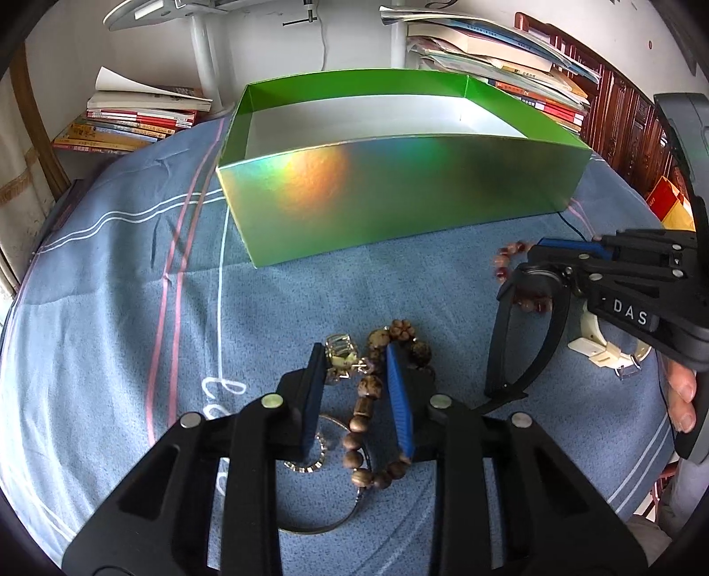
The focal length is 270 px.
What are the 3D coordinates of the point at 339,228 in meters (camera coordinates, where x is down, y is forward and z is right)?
(-0.030, 0.153, -0.008)

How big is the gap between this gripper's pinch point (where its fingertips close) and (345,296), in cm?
3.3

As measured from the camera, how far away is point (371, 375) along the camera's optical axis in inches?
4.53

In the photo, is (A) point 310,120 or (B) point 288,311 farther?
(A) point 310,120

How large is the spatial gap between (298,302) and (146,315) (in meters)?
0.107

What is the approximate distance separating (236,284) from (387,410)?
112 millimetres

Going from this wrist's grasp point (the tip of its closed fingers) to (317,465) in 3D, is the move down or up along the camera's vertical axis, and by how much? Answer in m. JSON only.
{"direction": "down", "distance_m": 0.042}

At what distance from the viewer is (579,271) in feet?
0.376

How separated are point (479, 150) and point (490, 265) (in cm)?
7.4

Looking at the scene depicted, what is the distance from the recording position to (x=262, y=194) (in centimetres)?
12.0

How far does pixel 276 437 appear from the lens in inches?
2.54

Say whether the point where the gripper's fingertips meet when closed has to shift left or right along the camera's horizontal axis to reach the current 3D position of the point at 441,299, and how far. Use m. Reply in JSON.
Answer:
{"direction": "right", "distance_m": 0.049}

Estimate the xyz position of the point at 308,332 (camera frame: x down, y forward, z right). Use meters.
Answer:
(0.027, 0.138, -0.023)

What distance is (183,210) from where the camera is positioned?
202 millimetres

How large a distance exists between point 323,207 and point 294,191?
0.019m

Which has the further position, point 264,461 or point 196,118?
point 196,118

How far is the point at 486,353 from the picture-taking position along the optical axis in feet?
0.420

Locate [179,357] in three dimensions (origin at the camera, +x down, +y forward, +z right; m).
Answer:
(0.043, 0.127, -0.098)

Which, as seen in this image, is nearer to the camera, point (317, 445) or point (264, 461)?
point (264, 461)

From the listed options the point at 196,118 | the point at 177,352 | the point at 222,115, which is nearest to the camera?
the point at 177,352

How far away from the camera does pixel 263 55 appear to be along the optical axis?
365 millimetres

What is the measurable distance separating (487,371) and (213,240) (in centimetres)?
19.3

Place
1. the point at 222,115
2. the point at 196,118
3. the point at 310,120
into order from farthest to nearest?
the point at 222,115 > the point at 196,118 > the point at 310,120

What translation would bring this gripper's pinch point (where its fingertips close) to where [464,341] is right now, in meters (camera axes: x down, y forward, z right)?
(-0.003, 0.002, 0.058)

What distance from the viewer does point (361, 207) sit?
144 mm

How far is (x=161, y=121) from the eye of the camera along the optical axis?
0.290 meters

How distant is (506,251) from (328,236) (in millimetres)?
121
